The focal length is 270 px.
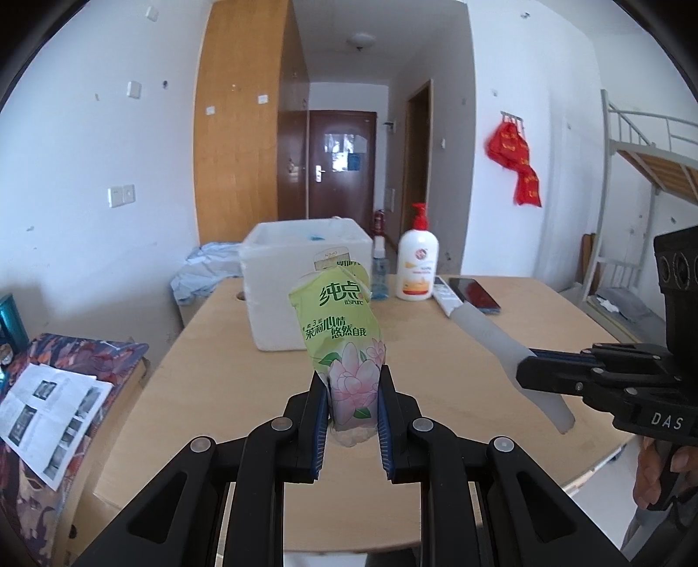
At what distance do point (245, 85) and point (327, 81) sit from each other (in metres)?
2.720

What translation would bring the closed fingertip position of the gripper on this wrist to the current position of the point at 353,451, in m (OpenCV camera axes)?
(0.003, 0.117, 0.115)

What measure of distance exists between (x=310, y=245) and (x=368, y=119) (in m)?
4.126

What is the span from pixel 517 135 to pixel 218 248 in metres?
2.142

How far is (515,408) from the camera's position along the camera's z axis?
28.2 cm

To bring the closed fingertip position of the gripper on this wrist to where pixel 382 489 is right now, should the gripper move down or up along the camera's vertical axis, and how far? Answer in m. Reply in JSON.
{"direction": "down", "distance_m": 0.138}

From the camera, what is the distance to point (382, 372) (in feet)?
0.367

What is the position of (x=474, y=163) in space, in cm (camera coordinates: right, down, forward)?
(81.0, -91.6, 145.0)

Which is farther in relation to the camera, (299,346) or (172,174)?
(172,174)

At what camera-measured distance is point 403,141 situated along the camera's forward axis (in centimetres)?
277.0

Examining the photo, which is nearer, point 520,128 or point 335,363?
point 335,363

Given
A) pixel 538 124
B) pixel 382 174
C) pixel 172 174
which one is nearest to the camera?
pixel 172 174

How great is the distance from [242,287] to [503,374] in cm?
56.8

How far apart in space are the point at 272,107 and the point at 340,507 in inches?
72.59

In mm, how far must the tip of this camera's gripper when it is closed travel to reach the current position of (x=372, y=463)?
161

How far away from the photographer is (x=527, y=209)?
160.8 centimetres

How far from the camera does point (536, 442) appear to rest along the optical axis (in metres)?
0.229

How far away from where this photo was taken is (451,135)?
1675mm

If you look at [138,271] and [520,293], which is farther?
[138,271]

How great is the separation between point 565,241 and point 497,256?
0.799 m

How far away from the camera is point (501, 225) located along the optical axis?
5.442 feet

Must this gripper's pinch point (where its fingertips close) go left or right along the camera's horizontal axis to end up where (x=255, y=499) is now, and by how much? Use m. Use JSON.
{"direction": "left", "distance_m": 0.023}

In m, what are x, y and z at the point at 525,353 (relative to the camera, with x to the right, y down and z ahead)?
(0.100, 0.028, 0.129)

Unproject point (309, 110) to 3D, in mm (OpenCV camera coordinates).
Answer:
(-612, -2906, 3255)

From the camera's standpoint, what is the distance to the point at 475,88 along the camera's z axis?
120.6 centimetres

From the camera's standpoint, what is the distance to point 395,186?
3.300 m

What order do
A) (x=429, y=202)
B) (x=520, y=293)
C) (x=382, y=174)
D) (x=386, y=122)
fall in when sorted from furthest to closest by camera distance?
1. (x=382, y=174)
2. (x=386, y=122)
3. (x=429, y=202)
4. (x=520, y=293)
